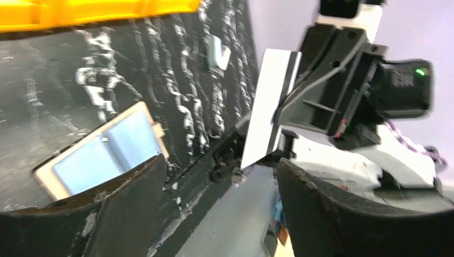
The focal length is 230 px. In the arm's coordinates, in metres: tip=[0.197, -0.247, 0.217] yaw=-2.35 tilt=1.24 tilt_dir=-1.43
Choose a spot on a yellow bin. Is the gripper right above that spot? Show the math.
Yellow bin: at (25, 14)
Going straight down, the gripper lands at: (58, 144)
Gap right in the picture ~ -0.042 m
Gap up in the picture ~ 0.113 m
Picture right, in the arm's axes = (cos(yaw), sin(yaw)) = (cos(-2.35), sin(-2.35)) = (-0.703, -0.711)
Picture up, in the arm's axes = (-sin(yaw), cos(yaw)) = (0.711, -0.703)
Move = gap right * picture right + gap up * picture up = -0.042 * (-0.703, -0.711) + 0.113 * (0.711, -0.703) = (0.110, -0.050) m
New position = tip + move = (0.197, -0.247) + (0.110, -0.050) = (0.307, -0.297) m
Distance to move = sqrt(0.110**2 + (-0.050)**2) = 0.121 m
Lined up (within 0.02 m)? 0.121 >= 0.02, so no
